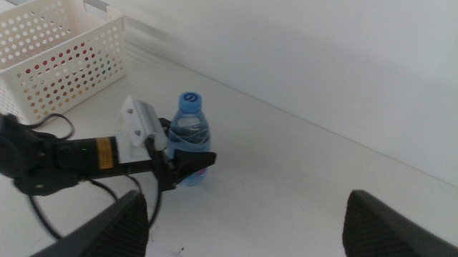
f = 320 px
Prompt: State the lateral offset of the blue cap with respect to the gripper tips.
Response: left: 5.9 cm

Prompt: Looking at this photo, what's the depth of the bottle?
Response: 45.9 cm

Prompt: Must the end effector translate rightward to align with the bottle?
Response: no

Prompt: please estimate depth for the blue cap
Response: 43.4 cm

